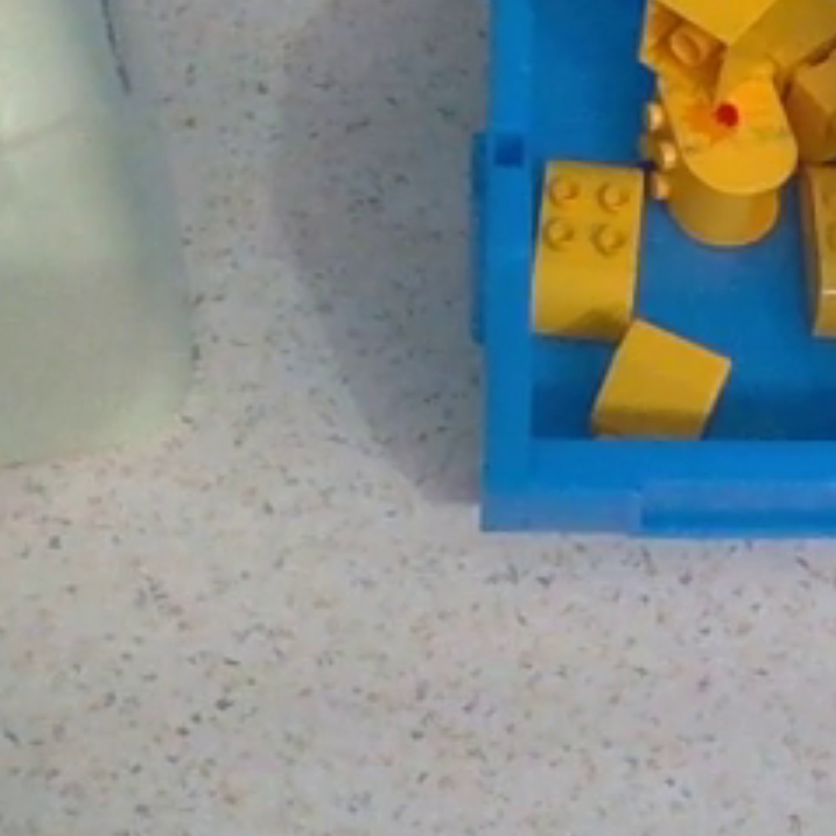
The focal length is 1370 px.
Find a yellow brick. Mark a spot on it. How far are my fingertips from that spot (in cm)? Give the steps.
Where the fingertips would meet: pixel (637, 826), depth ≈ 9.3 cm
Yellow brick: pixel (592, 204), depth ≈ 43.6 cm
Forward = object depth - fingertip depth = 43.6 - 9.3 = 34.3 cm
Right of the fingertips ≈ -1.0 cm
Down from the fingertips ≈ -7.3 cm
Straight-line distance = sqrt(forward^2 + right^2 + down^2) = sqrt(34.3^2 + (-1.0)^2 + (-7.3)^2) = 35.1 cm
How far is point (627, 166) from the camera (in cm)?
46.7
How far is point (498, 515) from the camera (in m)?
0.363
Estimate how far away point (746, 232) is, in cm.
44.9
